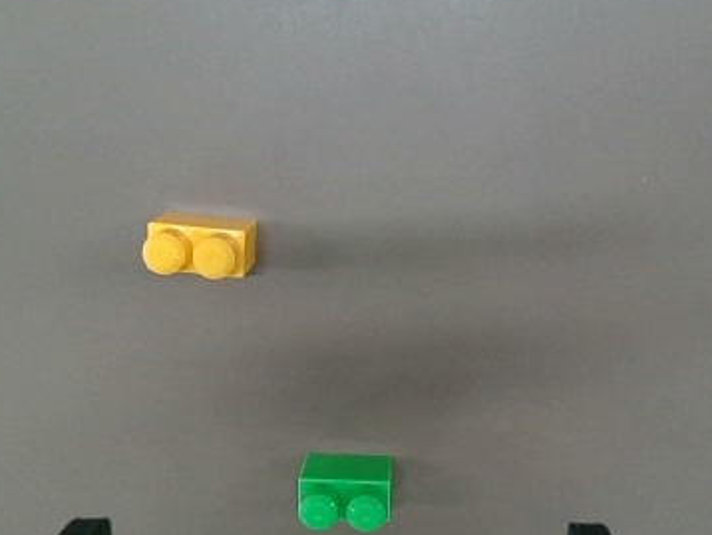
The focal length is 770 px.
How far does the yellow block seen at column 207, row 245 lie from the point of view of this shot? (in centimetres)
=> 47.7 centimetres.
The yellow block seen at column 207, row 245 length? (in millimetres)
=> 69 millimetres.
